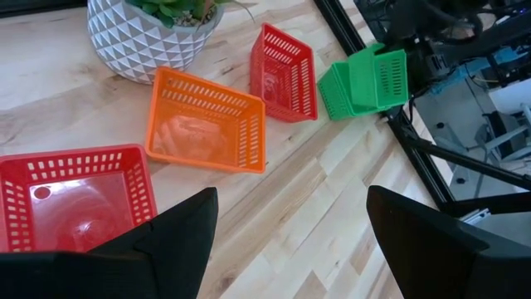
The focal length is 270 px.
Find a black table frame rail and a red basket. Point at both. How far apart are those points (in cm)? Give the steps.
Black table frame rail: at (419, 148), depth ≈ 70.8 cm
Red basket: at (283, 75), depth ≈ 53.1 cm
Offset across the image ≈ 39.6 cm
Depth offset = 70.8 - 53.1 = 17.7 cm
Total distance = √(offset across the image² + depth offset²) = √(39.6² + 17.7²) = 43.4 cm
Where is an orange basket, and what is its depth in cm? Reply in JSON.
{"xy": [207, 117], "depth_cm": 40.3}
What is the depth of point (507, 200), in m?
0.634
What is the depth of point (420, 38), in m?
0.426
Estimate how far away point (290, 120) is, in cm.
47.8
